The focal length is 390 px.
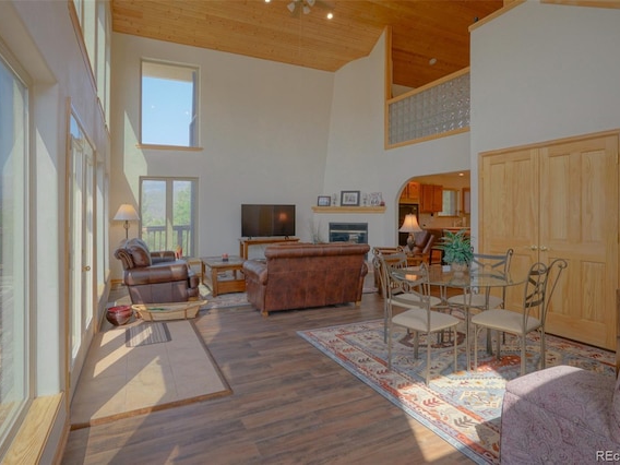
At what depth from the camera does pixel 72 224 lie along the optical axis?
130 inches

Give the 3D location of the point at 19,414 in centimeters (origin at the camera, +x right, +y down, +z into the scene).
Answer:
(-145, 91, 198)

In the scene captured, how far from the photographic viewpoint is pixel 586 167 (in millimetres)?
3810

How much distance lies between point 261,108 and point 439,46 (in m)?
4.24

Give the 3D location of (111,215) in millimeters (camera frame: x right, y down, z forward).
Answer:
(-3767, -322, 7512)

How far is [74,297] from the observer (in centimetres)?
335

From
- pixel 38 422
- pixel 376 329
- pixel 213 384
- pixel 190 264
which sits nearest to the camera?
pixel 38 422

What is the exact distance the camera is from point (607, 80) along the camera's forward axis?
3.62 meters

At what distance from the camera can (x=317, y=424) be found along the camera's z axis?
2.44m

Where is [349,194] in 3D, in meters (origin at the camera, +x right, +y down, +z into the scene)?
(0.93, -0.87, 9.00)

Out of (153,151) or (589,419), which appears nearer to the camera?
(589,419)

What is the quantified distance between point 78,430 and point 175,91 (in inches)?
288

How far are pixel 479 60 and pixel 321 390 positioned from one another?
448cm

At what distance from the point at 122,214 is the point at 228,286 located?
2.43 meters

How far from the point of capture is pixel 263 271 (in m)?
4.92

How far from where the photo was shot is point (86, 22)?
404 cm

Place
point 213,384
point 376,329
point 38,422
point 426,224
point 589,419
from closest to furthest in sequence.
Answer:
point 589,419
point 38,422
point 213,384
point 376,329
point 426,224

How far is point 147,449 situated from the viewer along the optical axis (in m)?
2.21

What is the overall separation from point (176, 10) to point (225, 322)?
5.80m

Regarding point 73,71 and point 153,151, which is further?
point 153,151

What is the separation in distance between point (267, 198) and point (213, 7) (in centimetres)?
385

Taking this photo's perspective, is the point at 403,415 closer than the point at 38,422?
No

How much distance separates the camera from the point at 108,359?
140 inches
